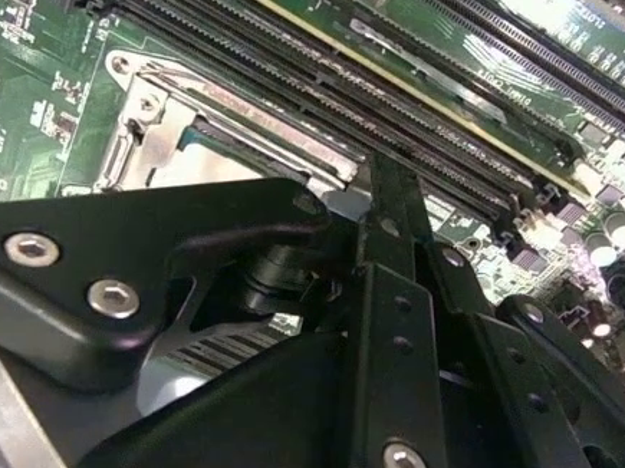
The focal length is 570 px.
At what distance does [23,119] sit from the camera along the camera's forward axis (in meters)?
0.19

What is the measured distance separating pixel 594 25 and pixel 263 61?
93 millimetres

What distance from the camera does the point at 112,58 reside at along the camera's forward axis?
0.17 metres

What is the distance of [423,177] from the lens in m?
0.18

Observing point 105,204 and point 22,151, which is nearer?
point 105,204

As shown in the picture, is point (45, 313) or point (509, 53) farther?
point (509, 53)

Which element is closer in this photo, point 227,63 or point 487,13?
point 487,13

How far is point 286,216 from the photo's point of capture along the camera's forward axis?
0.11 m

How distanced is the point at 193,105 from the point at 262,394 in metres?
0.12

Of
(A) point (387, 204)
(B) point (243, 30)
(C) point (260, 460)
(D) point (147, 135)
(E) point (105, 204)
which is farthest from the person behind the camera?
(D) point (147, 135)

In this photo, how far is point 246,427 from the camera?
0.07 m

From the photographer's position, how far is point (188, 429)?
0.07 m

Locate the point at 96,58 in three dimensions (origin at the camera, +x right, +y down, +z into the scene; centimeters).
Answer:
(-6.6, -5.4, 17.6)

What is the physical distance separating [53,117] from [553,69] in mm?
156

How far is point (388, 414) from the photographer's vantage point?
0.226 ft

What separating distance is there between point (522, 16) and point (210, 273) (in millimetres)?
112

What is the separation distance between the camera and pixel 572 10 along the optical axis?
146mm

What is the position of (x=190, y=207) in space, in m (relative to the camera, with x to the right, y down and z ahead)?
(-0.020, -0.004, 0.095)

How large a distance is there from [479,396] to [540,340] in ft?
0.09

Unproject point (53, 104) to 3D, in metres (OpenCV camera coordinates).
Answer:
(-0.084, -0.042, 0.188)

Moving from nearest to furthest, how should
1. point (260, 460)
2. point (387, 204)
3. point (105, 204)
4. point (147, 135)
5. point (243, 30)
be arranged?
point (260, 460)
point (105, 204)
point (387, 204)
point (243, 30)
point (147, 135)

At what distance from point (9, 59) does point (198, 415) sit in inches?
6.28

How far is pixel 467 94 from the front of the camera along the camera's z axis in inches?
5.91
